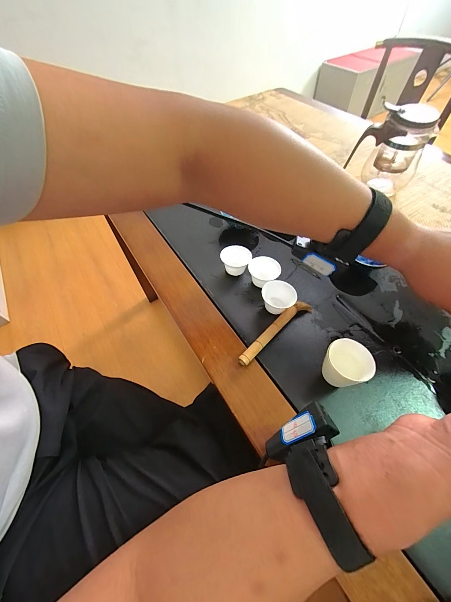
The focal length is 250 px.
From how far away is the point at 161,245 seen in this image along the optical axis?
488 mm

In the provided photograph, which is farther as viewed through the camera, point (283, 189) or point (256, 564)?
point (283, 189)

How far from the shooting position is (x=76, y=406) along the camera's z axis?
39.1 cm

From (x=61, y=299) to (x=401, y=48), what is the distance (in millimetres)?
1956

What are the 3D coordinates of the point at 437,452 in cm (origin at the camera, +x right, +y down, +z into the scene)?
(13.9, 9.9, 16.3)

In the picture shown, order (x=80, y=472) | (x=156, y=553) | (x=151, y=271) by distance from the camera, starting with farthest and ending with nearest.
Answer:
(x=151, y=271), (x=80, y=472), (x=156, y=553)

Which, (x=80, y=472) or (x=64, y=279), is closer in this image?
(x=80, y=472)

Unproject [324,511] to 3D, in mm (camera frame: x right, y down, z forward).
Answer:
(69, 147, 174)

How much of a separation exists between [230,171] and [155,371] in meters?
1.037

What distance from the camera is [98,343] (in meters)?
1.181

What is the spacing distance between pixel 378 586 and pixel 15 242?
191.4cm

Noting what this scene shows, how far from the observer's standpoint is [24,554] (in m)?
0.272

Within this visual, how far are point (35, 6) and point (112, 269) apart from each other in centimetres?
141.1

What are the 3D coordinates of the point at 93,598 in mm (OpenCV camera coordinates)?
(-97, 220, 184)

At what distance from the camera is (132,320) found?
3.935 feet

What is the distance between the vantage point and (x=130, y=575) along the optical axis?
0.200m

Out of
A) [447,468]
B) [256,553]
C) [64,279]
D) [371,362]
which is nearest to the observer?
[447,468]

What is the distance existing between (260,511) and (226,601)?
0.055 meters

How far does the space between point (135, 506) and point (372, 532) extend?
0.244 metres

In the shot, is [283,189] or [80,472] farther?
[80,472]

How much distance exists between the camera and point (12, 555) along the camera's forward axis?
273 millimetres

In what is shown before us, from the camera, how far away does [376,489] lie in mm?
167

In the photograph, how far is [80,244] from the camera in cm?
144.5
